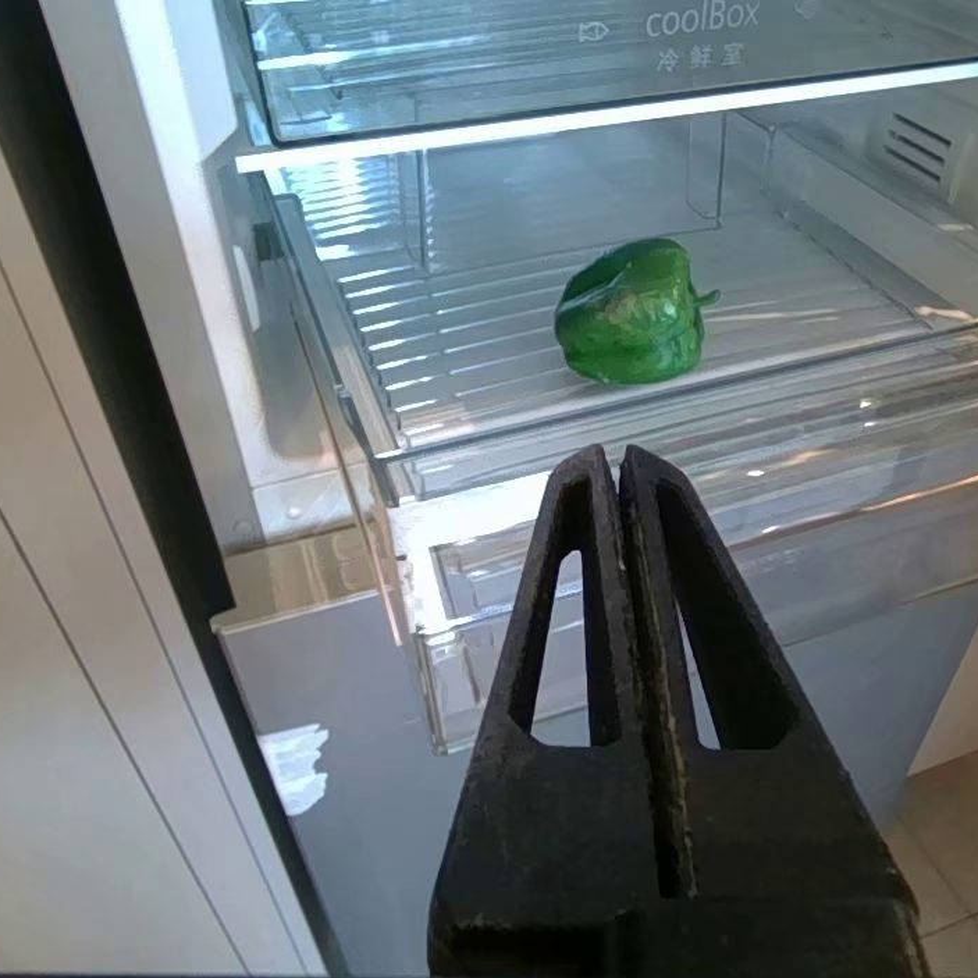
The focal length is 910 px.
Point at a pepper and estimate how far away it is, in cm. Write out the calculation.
Pixel: (632, 303)
Edges: (561, 346), (695, 292)
Span in pixels = sqrt((695 - 561)^2 + (346 - 292)^2) = 144 px
Physical span ≈ 8.2 cm
Distance from the camera = focal length * physical span / span in pixels = 910 * 8.2 / 144 = 51.8 cm
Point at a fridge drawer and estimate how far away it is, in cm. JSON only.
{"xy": [899, 283], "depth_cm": 64.5}
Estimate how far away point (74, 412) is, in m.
0.48
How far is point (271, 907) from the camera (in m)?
0.84
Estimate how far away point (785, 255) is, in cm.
69.8
